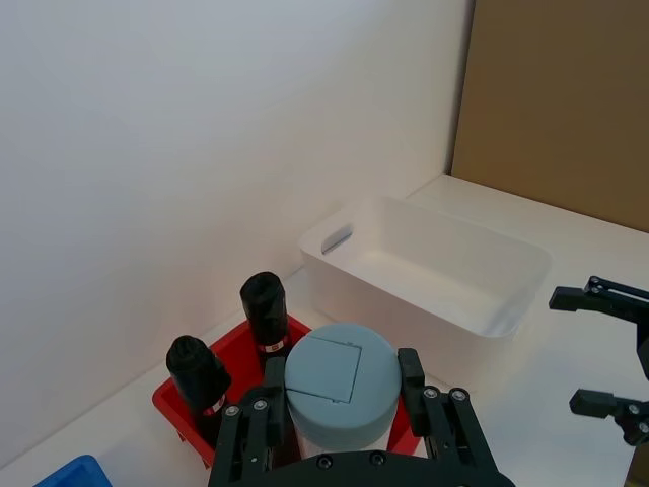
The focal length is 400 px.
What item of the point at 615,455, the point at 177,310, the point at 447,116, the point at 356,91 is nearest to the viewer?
the point at 615,455

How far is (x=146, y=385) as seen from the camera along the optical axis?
51.2 centimetres

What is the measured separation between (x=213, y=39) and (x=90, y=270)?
28.3 centimetres

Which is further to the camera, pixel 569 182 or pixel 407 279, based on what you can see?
pixel 569 182

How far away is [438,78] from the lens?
0.813 m

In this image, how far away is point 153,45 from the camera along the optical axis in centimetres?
39.1

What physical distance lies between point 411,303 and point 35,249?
38.3 centimetres

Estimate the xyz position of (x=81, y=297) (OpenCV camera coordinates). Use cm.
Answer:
(-26.4, 6.5, 42.8)

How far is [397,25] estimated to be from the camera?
0.655 metres

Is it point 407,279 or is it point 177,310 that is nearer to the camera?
point 177,310

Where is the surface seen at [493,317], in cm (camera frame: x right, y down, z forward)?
(24.4, 11.6, 58.1)

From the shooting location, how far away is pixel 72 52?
0.345 meters

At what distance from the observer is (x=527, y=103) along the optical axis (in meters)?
0.798

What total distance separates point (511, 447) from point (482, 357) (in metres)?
0.107

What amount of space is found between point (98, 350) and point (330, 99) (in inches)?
17.96

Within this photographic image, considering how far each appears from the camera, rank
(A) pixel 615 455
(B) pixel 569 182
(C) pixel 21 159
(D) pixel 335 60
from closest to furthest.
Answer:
(C) pixel 21 159 < (A) pixel 615 455 < (D) pixel 335 60 < (B) pixel 569 182

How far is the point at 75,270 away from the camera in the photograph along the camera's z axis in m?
0.412

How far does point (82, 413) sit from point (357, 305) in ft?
1.183

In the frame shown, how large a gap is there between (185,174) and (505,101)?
2.225 ft

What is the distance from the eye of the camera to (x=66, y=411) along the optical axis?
0.462 meters

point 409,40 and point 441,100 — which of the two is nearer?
point 409,40

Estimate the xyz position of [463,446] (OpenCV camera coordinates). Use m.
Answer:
(0.050, 0.076, 0.144)

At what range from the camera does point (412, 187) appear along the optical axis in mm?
896
